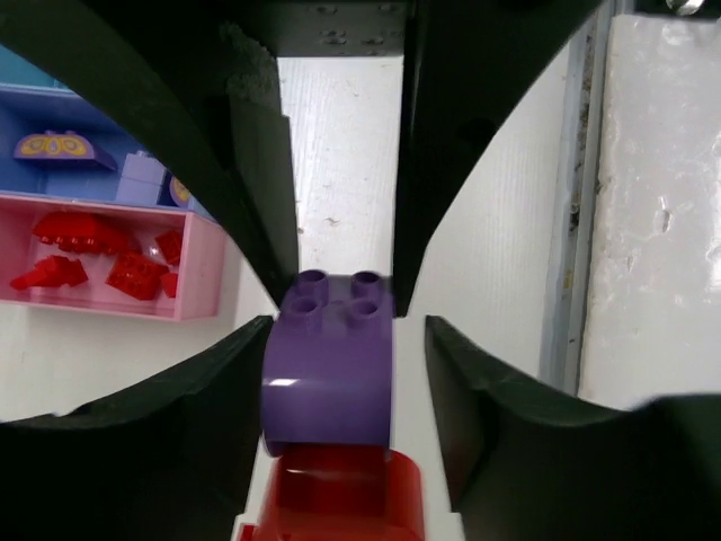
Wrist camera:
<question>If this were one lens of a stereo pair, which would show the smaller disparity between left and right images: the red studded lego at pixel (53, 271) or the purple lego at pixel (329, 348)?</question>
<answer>The red studded lego.</answer>
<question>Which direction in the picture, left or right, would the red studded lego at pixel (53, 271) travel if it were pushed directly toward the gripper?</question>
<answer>Right.</answer>
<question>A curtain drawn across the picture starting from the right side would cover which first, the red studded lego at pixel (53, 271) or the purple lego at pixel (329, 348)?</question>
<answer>The purple lego.</answer>
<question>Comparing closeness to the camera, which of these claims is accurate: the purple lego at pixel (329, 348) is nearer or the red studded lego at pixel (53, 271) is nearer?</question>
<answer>The purple lego is nearer.</answer>
